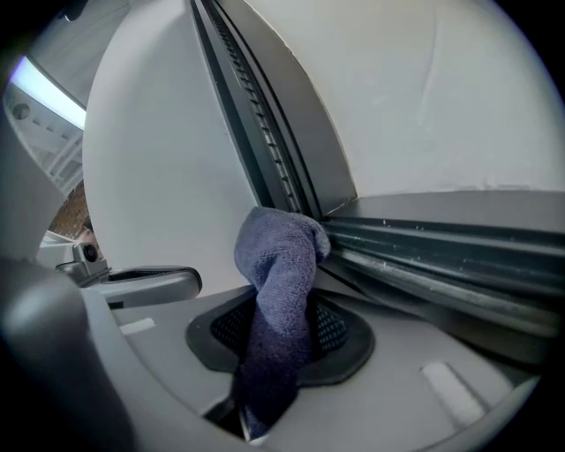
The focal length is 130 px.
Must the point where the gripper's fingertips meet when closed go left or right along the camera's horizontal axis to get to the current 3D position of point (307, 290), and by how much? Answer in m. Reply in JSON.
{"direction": "right", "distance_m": 0.023}

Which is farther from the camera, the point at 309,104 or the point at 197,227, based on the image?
the point at 197,227

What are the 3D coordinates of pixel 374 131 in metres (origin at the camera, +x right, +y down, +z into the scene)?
(0.079, -0.079, 0.087)

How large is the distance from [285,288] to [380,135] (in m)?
0.138

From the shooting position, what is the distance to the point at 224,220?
0.614ft

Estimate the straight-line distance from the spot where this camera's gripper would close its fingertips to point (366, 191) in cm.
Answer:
13.0

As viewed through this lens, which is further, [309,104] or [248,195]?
[248,195]

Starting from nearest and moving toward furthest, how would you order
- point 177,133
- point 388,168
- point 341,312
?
point 341,312 < point 388,168 < point 177,133

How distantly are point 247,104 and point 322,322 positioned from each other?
7.47 inches

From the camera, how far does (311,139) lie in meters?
0.116

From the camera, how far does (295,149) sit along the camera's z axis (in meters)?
0.115

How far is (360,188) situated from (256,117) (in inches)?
4.99

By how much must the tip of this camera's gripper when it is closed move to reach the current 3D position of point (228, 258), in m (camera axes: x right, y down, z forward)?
(-0.077, 0.001, 0.090)

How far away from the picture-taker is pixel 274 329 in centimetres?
6.9

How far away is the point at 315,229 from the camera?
0.102 metres

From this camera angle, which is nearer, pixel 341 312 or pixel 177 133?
pixel 341 312

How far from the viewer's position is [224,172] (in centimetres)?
17.7

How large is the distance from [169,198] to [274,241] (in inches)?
7.08

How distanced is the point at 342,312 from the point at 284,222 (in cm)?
7.0

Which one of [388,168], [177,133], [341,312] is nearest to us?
[341,312]

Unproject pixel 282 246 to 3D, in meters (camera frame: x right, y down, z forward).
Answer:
(0.000, 0.016, 0.090)

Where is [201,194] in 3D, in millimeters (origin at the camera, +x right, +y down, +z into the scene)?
(-116, -41, 173)

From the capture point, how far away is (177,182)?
160 millimetres

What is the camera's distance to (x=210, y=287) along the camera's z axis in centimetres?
19.4

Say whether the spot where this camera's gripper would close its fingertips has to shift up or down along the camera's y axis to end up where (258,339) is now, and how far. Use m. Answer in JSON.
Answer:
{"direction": "down", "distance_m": 0.024}

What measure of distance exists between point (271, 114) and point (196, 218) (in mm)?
165

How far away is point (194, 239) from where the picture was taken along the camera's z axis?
0.179m
